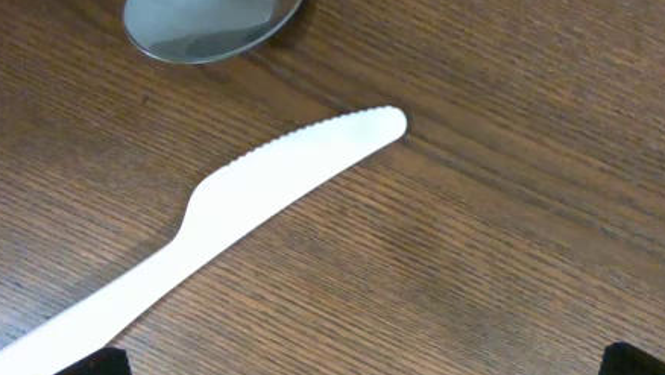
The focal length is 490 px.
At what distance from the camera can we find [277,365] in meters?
0.16

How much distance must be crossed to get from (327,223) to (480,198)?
5.1 centimetres

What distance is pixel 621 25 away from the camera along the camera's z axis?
15.9 centimetres

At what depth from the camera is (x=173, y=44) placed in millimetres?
146

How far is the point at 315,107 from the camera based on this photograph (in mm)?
166

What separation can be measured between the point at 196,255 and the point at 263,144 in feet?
0.14

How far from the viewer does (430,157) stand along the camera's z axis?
0.528 ft

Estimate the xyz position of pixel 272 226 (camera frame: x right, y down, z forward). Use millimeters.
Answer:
(-19, 13, 164)

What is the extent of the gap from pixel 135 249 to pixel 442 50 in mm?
121

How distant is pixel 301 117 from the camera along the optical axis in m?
0.17

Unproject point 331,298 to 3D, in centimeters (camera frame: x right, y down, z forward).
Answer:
(0.0, 3.6, 16.0)

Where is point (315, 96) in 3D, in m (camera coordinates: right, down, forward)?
(-0.006, -0.030, 0.166)

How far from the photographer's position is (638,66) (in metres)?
0.16

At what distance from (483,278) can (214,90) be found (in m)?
0.11

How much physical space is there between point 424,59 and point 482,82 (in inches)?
0.81

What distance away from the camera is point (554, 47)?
161 mm

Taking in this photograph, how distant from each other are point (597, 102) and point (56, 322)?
19.2 cm

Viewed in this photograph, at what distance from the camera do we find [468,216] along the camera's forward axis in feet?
0.52
